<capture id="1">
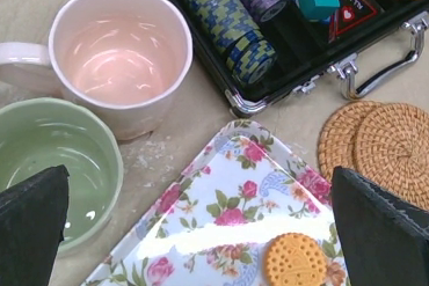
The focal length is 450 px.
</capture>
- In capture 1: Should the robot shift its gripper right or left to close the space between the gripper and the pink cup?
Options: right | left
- left
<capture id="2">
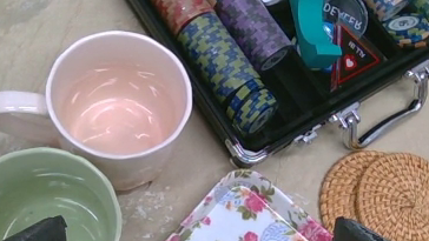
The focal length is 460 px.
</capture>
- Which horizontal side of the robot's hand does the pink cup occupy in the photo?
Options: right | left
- left
